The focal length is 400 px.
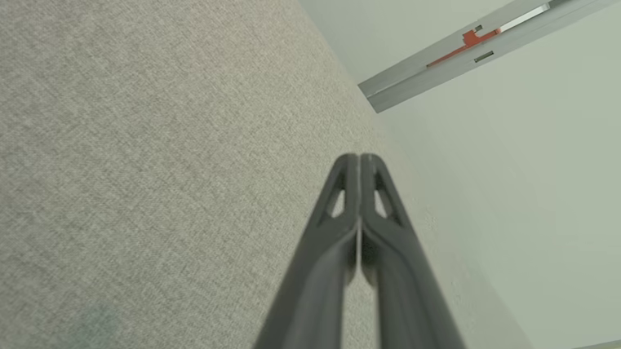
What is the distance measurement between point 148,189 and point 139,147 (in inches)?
0.81

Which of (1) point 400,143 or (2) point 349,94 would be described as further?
(1) point 400,143

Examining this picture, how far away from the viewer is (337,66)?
16.22 inches

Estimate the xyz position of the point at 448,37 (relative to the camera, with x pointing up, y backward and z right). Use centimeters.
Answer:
(24.7, -67.6, 24.7)

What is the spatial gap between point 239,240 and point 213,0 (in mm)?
167

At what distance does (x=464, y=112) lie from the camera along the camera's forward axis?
0.76 meters

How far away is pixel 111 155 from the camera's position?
0.584 feet

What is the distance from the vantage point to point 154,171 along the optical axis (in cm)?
19.1

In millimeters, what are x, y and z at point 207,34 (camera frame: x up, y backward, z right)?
(90, -254, -65)

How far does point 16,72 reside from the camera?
0.16m

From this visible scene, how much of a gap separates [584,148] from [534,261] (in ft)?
1.13

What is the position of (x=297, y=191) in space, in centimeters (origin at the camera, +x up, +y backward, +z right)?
(-1.1, -26.7, -0.8)

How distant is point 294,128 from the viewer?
29.0cm

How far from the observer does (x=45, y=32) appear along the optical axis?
0.567 ft

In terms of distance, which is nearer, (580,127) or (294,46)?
(294,46)

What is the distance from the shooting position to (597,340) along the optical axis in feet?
3.52

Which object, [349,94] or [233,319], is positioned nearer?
[233,319]

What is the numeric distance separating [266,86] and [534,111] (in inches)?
25.15

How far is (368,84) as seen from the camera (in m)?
0.77

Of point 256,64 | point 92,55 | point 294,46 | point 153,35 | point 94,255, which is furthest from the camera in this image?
point 294,46

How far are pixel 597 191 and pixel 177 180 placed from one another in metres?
0.90

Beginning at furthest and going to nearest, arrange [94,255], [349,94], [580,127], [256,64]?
[580,127] > [349,94] > [256,64] > [94,255]
